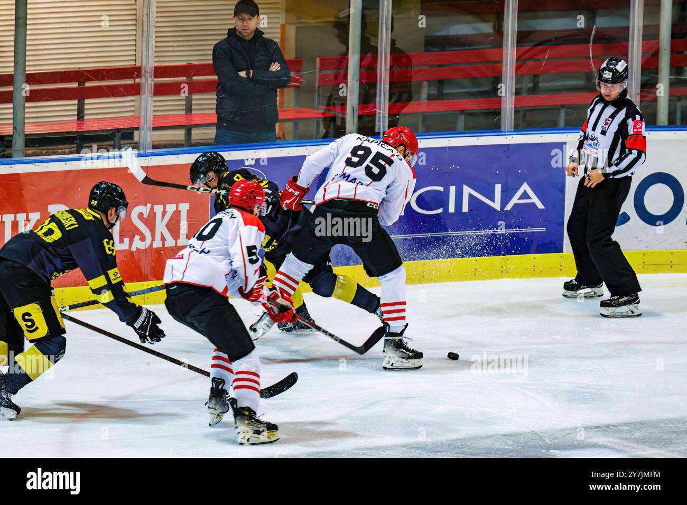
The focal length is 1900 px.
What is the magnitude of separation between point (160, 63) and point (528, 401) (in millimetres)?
4892

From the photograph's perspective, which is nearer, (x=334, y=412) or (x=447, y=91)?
(x=334, y=412)

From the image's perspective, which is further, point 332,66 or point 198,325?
point 332,66

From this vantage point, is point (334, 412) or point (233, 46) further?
point (233, 46)

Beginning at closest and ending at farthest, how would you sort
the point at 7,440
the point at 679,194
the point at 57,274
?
the point at 7,440 < the point at 57,274 < the point at 679,194

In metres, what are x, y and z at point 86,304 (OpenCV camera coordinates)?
(-1.32, 0.27, 9.83)

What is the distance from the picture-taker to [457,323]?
468 inches

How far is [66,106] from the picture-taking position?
40.5 feet

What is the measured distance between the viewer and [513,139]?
14.1 m

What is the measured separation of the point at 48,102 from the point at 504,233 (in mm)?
3716

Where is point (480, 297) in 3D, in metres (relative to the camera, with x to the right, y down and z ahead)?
(0.95, 0.31, 13.22)

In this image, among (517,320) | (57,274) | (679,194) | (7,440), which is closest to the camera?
(7,440)

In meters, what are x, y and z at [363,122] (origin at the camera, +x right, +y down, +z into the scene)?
(0.15, -0.95, 13.94)

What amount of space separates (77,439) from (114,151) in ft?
16.7

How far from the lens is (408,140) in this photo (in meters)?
10.4

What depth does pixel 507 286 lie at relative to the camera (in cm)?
1384

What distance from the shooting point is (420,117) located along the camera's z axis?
46.8 ft

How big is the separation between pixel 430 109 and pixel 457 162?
628 millimetres

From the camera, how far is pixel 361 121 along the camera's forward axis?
45.7 ft

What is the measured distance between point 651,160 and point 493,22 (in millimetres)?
1582

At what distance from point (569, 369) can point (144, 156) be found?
3.78 meters

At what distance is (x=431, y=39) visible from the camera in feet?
46.9

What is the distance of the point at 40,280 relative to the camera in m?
8.21
